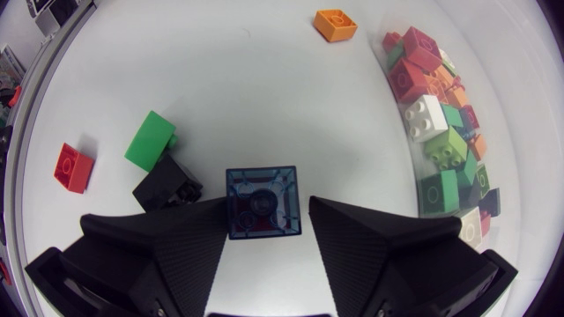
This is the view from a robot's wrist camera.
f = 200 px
Numbering them 1 and 2 from the right in this photo, which gets number 1, the translucent blue cube located at (263,201) or the green brick located at (155,137)?
the translucent blue cube
Gust hitting the green brick located at (155,137) on its outward-facing side: would it move left or right in the photo?
right
